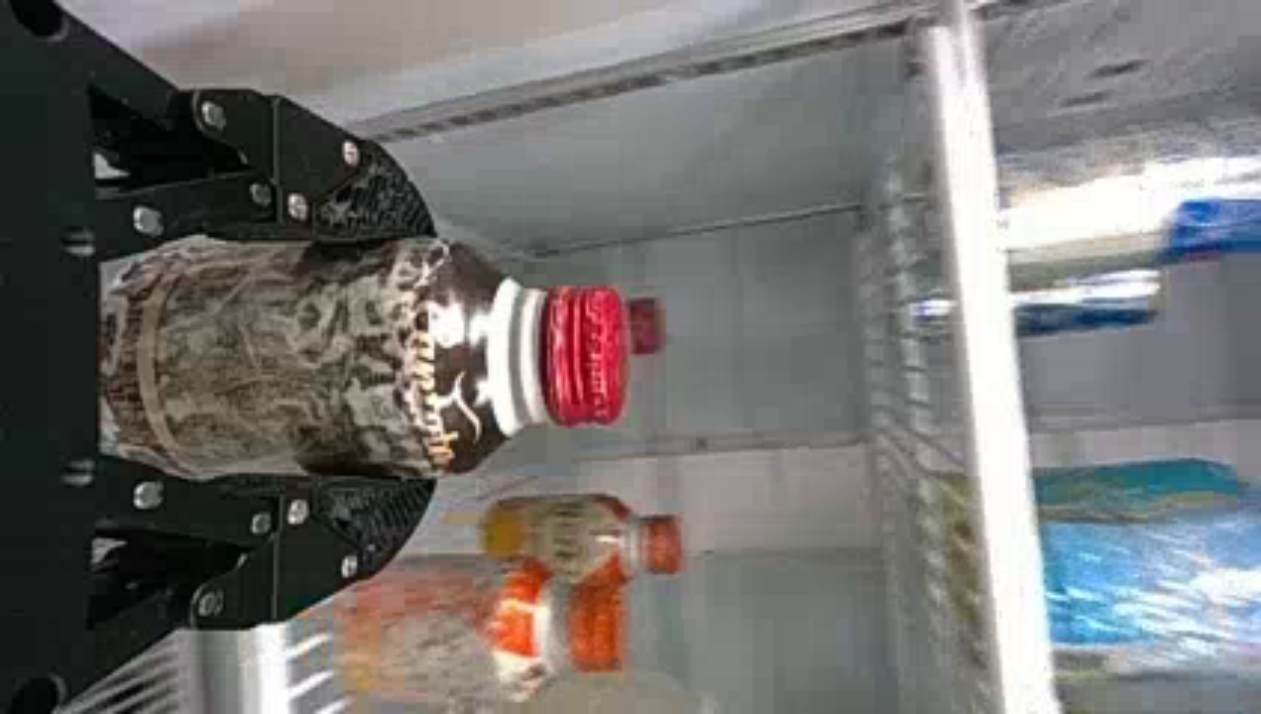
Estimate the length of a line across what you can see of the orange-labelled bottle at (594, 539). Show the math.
Real size: about 13.0 cm
Opposite edges: (483, 539), (679, 539)
Size in the image = 679 - 483 = 196 px
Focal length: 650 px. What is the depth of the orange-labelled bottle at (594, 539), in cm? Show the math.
Depth = focal length * real size / size in the image = 650 * 13.0 / 196 = 43.1 cm
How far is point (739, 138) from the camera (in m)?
0.341
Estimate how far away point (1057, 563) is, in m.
0.231
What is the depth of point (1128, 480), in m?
0.349
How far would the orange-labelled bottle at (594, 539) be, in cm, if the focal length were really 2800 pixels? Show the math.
Depth = focal length * real size / size in the image = 2800 * 13.0 / 196 = 185.7 cm
